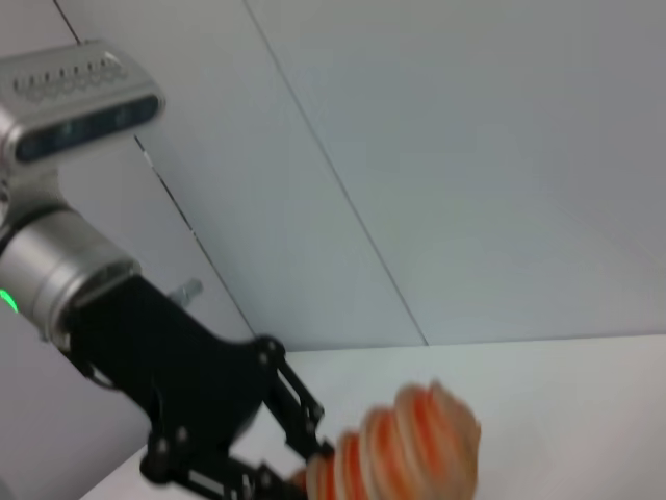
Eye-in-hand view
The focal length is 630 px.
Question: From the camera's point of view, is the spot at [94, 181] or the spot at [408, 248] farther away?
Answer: The spot at [94, 181]

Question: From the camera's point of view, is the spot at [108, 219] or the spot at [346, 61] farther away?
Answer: The spot at [108, 219]

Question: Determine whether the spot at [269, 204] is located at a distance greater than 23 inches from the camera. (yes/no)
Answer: Yes

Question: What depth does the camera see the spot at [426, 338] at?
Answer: 27.9 inches

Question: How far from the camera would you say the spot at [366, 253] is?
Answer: 27.7 inches

